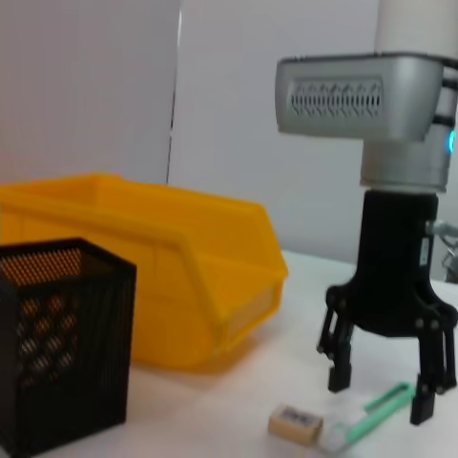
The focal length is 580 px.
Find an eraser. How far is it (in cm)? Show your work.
Pixel: (294, 424)
Edge pixels: (270, 417), (320, 433)
Apparent size = sqrt((320 - 270)**2 + (433 - 417)**2) = 52 px
Real size ~ 3.5 cm
Depth = focal length * real size / apparent size = 580 * 3.5 / 52 = 39.0 cm
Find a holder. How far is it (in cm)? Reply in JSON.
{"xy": [60, 344], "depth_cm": 33.0}
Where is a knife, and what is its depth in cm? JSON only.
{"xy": [367, 418], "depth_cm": 40.8}
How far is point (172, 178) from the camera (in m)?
0.878
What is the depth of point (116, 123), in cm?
75.6
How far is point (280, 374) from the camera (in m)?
0.473
